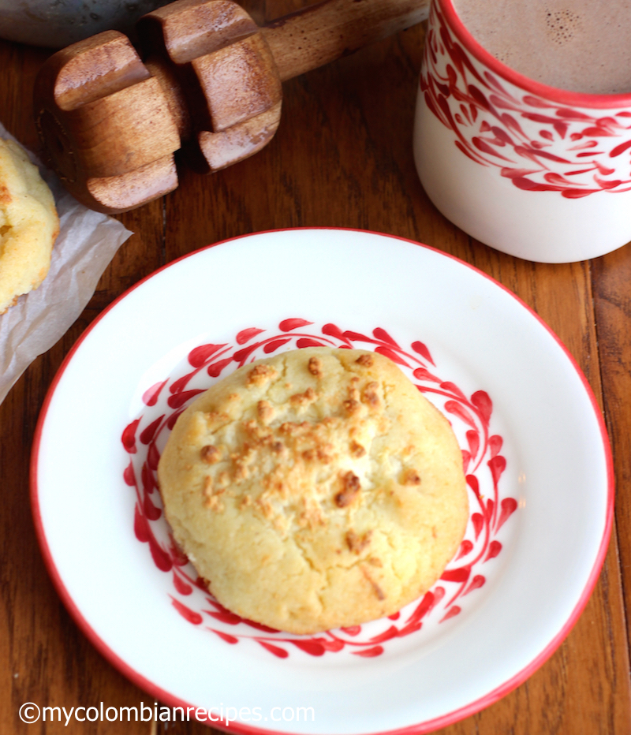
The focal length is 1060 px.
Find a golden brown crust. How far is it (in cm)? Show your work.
Position in the image: (315, 490)
Edges: (158, 473), (466, 506)
Apparent span = sqrt((466 - 158)^2 + (506 - 473)^2) = 310 px
True span ≈ 8.8 cm
Distance = focal length * true span / apparent span = 1060 * 8.8 / 310 = 30.1 cm
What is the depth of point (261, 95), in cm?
32.9
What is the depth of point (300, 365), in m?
0.319
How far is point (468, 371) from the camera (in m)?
0.334
